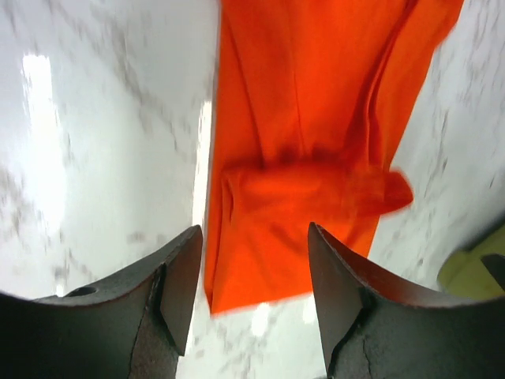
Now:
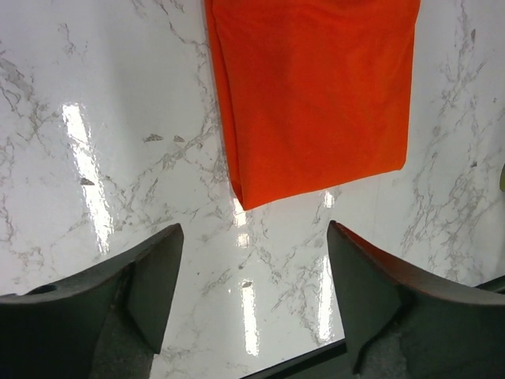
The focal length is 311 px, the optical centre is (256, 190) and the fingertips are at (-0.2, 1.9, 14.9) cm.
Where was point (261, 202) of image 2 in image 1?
[227, 307]
